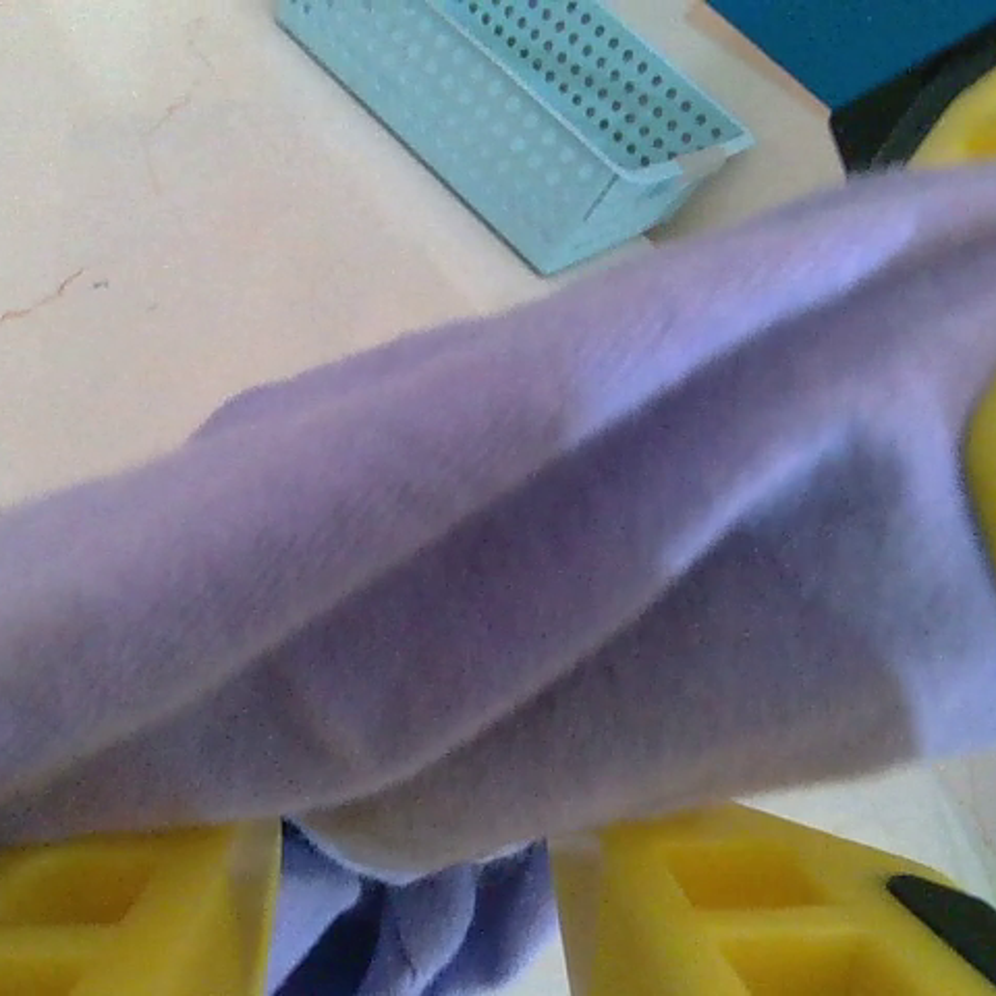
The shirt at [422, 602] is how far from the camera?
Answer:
2.4 inches
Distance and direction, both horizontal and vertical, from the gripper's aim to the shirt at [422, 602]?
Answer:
Right by 0.0 inches, up by 1.5 inches
